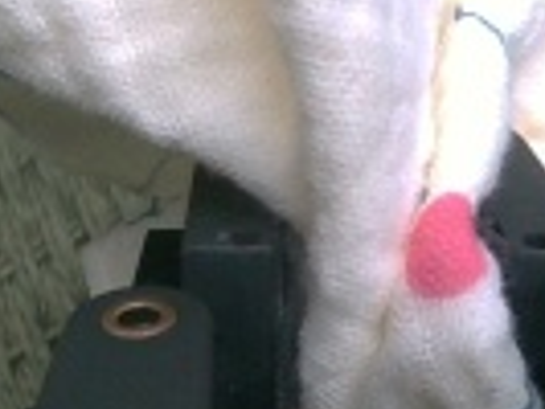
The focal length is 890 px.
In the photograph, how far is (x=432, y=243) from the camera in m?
0.080

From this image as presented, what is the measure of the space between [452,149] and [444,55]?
1.1cm

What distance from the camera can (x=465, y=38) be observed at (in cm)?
9.2

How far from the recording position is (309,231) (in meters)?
0.086

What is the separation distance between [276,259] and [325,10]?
0.076 ft

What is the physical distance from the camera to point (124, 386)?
67 mm

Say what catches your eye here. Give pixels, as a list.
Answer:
- cloth [284, 26]

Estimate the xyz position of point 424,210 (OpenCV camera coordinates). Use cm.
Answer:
(1.4, 0.1, 8.3)

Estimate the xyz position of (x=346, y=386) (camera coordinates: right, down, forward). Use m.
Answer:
(0.007, 0.017, 0.082)

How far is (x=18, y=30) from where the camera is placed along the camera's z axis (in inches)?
3.42

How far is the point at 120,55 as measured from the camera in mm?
87

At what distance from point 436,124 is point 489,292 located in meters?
0.020

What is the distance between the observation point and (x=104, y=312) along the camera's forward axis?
0.249ft

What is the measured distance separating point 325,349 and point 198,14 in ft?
0.112

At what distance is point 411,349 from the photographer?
0.077 m
